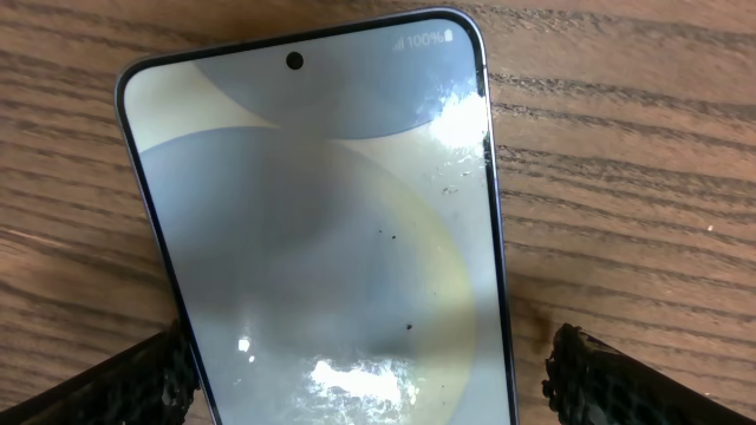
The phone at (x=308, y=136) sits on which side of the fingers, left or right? Left.
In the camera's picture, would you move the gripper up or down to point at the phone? Up.
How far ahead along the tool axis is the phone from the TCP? 1.3 cm.
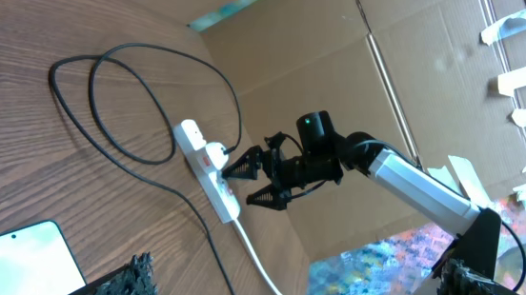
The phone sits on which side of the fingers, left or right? Left.
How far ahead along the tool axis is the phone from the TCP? 12.0 cm.
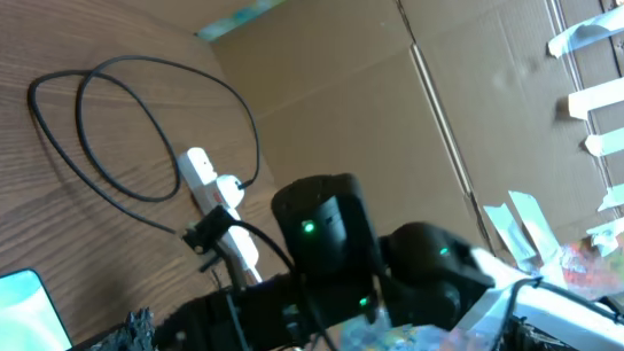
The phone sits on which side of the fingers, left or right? Left.
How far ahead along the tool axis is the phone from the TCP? 12.0 cm.
